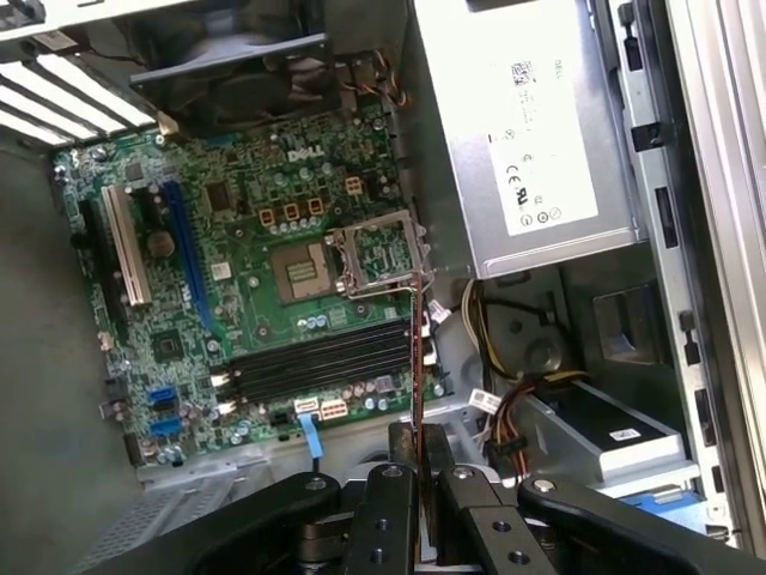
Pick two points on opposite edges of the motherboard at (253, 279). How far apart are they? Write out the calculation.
Actual size: about 25.2 cm
Edges: (94, 310), (425, 246)
Apparent size = sqrt((425 - 94)^2 + (310 - 246)^2) = 337 px
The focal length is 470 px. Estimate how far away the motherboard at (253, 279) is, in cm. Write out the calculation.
Depth = focal length * actual size / apparent size = 470 * 25.2 / 337 = 35.1 cm
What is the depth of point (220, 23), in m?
0.208
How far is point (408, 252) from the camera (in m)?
0.354
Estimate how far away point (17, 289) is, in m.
0.289
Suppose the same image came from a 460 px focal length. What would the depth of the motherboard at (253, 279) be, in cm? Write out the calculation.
Depth = focal length * actual size / apparent size = 460 * 25.2 / 337 = 34.4 cm
